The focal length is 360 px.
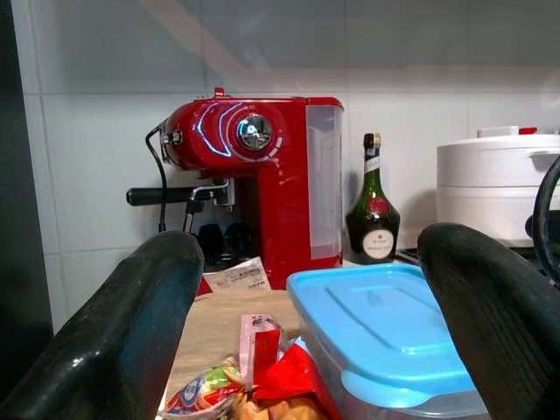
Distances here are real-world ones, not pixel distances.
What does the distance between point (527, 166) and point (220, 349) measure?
0.521m

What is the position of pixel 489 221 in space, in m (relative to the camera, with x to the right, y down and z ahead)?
(0.337, 0.019, 0.567)

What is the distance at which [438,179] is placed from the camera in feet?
2.123

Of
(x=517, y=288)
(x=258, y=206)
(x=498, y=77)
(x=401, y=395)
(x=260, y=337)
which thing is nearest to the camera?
(x=517, y=288)

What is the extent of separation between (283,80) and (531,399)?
72.5 cm

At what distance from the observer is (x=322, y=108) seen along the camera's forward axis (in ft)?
1.662

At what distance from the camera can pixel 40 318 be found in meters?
0.564

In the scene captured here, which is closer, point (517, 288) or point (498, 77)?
point (517, 288)

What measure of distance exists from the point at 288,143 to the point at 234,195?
0.129 meters

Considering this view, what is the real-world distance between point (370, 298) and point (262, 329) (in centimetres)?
9.3

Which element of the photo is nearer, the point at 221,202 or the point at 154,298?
the point at 154,298

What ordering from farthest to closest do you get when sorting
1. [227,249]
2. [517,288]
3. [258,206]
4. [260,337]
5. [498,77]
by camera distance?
[498,77], [227,249], [258,206], [260,337], [517,288]

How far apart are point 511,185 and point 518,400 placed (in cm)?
58.4

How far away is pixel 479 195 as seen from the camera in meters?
0.572

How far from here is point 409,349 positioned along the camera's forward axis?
18.6 centimetres

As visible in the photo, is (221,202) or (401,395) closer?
(401,395)

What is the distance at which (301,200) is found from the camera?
51.1cm

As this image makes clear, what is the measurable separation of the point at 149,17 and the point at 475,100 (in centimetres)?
73.2

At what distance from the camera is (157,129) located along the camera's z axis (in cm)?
57.3

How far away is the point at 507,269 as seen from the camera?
6.9cm

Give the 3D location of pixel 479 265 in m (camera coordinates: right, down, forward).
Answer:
(0.042, 0.012, 0.074)

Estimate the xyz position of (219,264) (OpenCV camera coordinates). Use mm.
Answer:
(-97, 86, 557)

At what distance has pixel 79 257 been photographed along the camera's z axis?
663 millimetres
